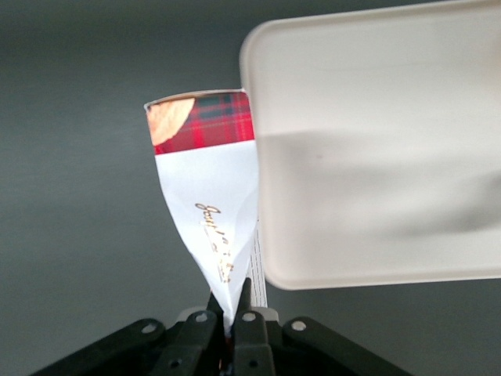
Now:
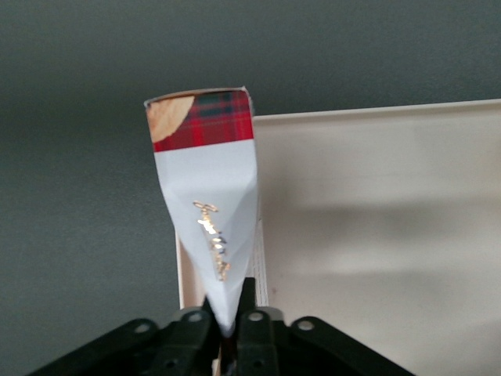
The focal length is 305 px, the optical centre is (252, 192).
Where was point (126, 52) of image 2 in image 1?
out of view
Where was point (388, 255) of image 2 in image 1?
[406, 129]
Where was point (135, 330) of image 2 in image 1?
on the gripper
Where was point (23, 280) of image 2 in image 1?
[130, 154]
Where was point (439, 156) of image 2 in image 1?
[453, 48]
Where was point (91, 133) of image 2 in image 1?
[174, 36]
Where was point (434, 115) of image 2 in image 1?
[452, 13]
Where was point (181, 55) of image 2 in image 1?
out of view
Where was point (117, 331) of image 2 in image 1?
on the gripper
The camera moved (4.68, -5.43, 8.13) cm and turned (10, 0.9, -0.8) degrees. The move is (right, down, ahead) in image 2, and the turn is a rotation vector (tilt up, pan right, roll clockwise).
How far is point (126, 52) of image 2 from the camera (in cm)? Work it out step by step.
Match in image 1: out of view, so can't triangulate
Depth by eye ≈ 23.9 cm
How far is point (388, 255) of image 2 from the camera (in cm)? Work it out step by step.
Match in image 1: (406, 129)
Lens distortion: small
Corrected for the turn = (406, 129) rotated by (-10, -0.9, 0.8) degrees = (398, 185)
Parallax in y = 185 - 255 = -70 px
Pixels from centre = 185 - 192 = -7 px
Depth = (focal length × move down - pixels from centre × move ahead) / parallax = (305 × (-5.43) - (-7) × 8.13) / (-70) = (-1656.15 - (-56.91)) / (-70) = -1599.24 / (-70) = 22.8 cm
